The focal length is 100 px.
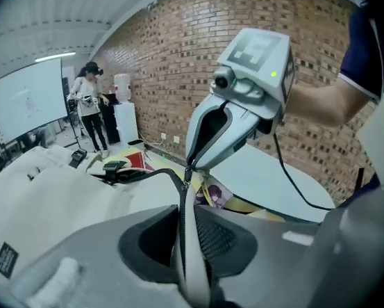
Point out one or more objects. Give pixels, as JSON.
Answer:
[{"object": "bag", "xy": [191, 271]}, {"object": "slider", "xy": [185, 181]}]

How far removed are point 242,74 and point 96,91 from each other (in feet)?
6.356

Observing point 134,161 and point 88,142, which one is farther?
point 88,142

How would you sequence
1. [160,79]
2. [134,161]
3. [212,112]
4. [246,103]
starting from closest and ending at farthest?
1. [246,103]
2. [212,112]
3. [134,161]
4. [160,79]

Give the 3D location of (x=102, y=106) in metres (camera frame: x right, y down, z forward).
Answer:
(-1.594, -0.867, 1.402)

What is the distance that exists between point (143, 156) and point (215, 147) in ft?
0.982

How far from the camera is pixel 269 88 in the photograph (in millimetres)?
87

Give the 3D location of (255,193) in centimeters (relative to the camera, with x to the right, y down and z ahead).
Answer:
(44.1, 26.7, 65.1)

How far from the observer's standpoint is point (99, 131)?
134.3cm

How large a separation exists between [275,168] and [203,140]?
100.0 cm

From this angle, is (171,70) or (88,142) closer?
(171,70)

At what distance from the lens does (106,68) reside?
1.603m

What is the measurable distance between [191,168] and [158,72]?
4.963 feet

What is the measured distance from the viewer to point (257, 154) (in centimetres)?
91.9

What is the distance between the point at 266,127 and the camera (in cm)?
13.0

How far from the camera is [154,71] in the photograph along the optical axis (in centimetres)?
112.8

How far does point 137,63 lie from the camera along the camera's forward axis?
118.2 cm

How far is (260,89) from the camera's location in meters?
0.100
